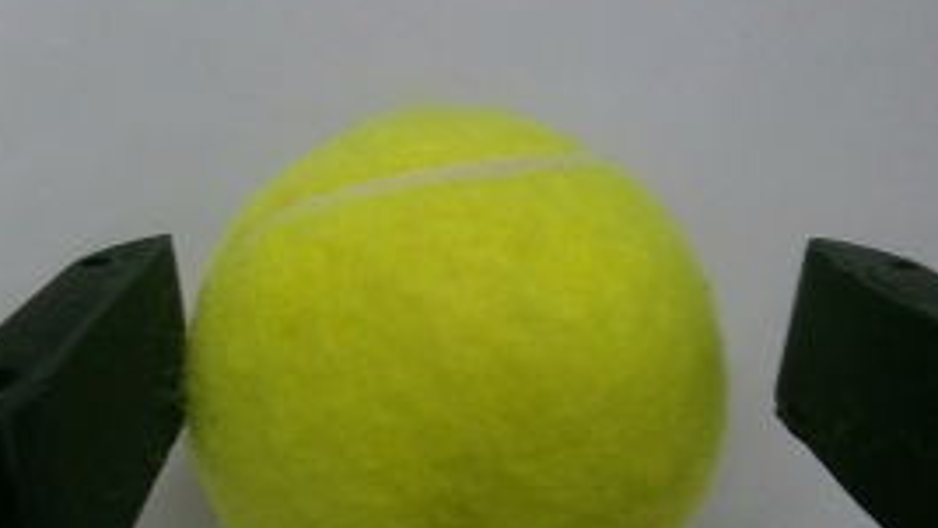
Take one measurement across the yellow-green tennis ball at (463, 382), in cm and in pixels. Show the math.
Physical size ≈ 5.1 cm
Opposite edges: (190, 382), (722, 382)
Size in pixels = 722 − 190 = 532 px
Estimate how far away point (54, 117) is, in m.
0.137
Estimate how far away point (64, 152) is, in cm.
13.5
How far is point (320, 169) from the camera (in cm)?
7.1
